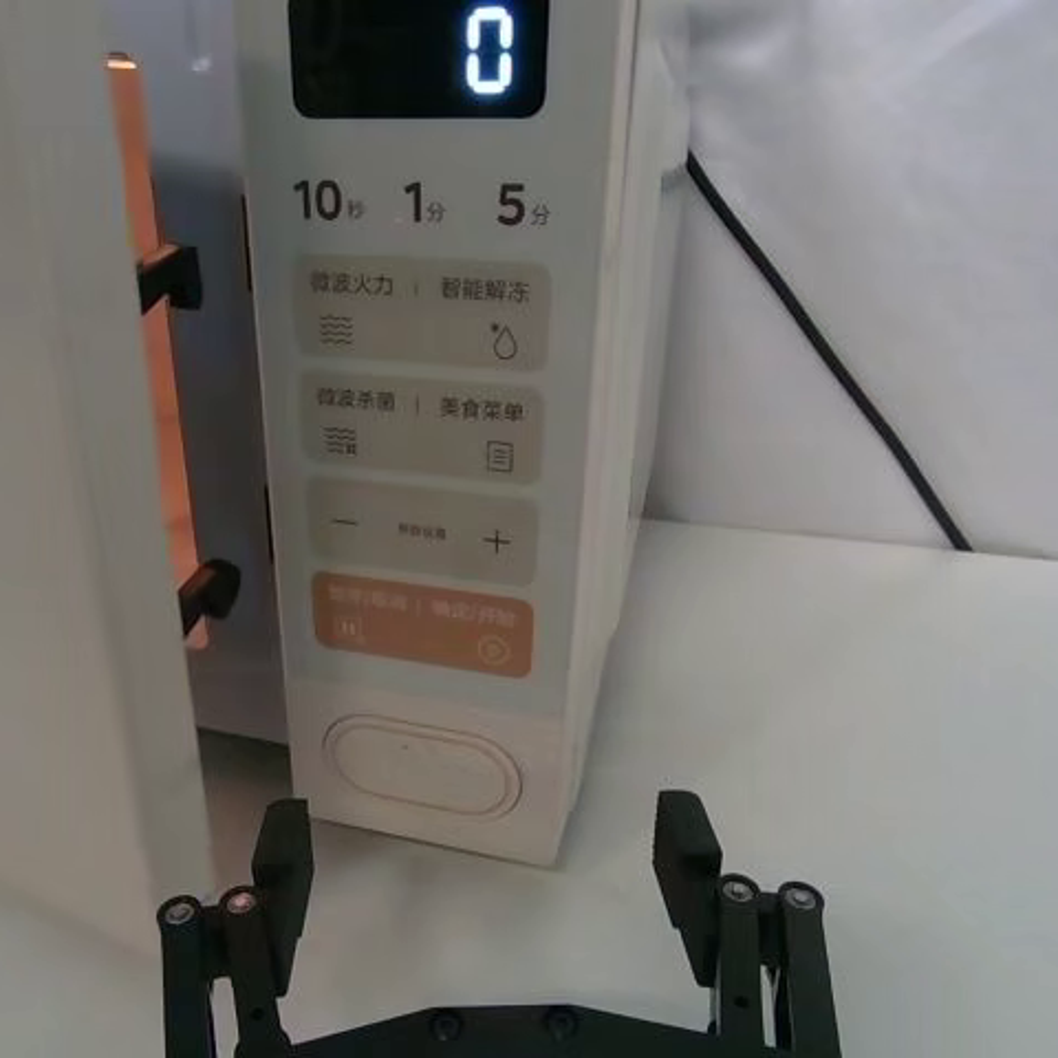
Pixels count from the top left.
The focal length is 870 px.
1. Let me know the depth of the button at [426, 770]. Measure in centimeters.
24.7
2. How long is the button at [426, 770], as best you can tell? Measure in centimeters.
5.8
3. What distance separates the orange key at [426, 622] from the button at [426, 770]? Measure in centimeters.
5.0
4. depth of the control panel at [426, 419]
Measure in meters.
0.201
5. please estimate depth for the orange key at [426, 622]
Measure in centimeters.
22.5
